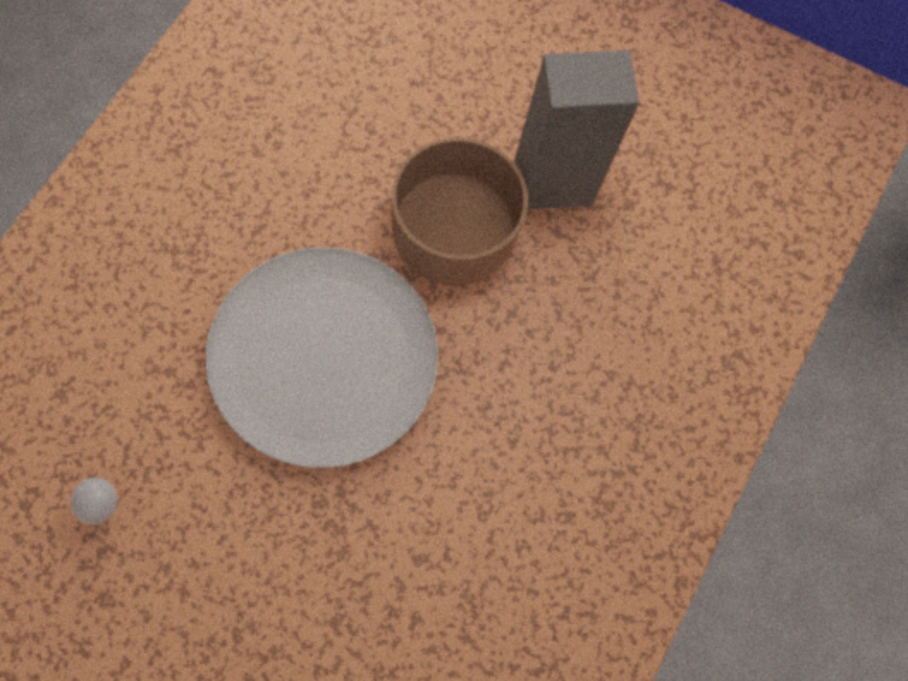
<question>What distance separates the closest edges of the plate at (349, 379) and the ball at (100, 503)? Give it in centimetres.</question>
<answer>approx. 12.0 cm</answer>
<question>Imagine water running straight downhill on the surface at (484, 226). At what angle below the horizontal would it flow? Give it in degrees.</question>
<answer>approx. 0°</answer>
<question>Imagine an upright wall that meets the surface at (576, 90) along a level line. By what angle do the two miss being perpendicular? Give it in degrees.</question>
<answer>approx. 0°</answer>
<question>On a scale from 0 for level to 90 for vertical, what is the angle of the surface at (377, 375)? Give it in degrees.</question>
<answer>approx. 0°</answer>
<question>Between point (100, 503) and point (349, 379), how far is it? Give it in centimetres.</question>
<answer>approx. 26.2 cm</answer>
